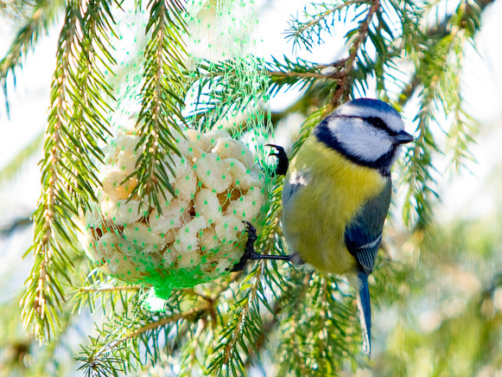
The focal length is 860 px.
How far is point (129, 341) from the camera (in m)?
0.35
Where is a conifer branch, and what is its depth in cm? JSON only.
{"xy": [68, 144], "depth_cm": 30.3}
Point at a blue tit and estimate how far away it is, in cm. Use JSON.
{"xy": [343, 194], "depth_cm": 38.5}
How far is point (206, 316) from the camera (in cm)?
37.8
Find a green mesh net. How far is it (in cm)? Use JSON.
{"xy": [200, 157], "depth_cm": 32.6}
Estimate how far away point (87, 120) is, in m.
0.31
